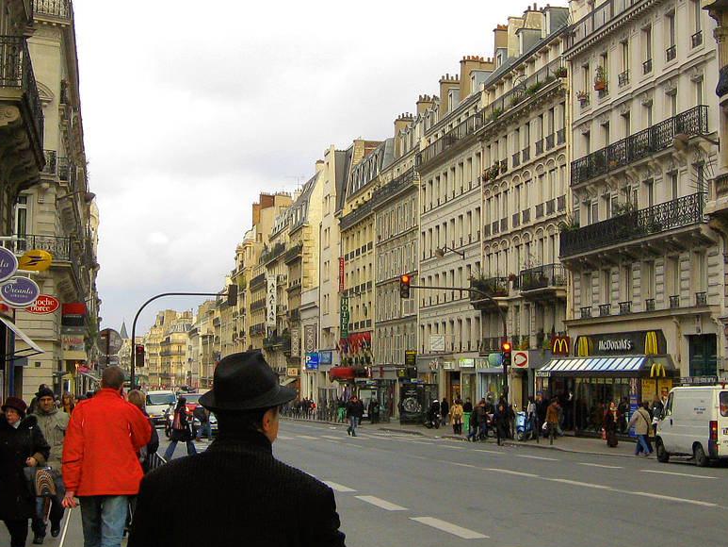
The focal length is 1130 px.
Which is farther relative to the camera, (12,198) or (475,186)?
(475,186)

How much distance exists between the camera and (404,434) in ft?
183

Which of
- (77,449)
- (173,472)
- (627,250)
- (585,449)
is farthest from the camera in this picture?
(627,250)

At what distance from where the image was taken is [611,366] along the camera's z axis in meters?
45.0

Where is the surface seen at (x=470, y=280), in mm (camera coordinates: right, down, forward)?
(5917, 398, 62911)

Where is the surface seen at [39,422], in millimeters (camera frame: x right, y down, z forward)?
(-3671, 1687, 12685)

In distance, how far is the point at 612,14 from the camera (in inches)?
1910

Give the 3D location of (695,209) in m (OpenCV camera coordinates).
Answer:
(11.79, -2.26, 40.37)

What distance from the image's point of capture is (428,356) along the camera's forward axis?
7446 centimetres

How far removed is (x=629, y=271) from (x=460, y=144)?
81.9ft

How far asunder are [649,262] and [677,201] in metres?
3.74

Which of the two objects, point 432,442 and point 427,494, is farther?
point 432,442

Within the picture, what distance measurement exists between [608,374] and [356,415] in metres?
15.4

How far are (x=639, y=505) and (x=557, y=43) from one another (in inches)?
1639

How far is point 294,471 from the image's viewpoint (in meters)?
3.25

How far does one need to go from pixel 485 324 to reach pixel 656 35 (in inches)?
888

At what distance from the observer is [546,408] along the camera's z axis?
154 ft

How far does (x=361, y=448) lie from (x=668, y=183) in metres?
16.1

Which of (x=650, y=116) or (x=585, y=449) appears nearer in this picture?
(x=585, y=449)

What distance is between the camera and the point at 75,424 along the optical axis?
8.56m

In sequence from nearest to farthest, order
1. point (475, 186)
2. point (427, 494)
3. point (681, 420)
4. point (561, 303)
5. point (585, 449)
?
point (427, 494)
point (681, 420)
point (585, 449)
point (561, 303)
point (475, 186)

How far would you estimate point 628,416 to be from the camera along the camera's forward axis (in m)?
44.1

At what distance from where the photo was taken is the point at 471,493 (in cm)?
1866
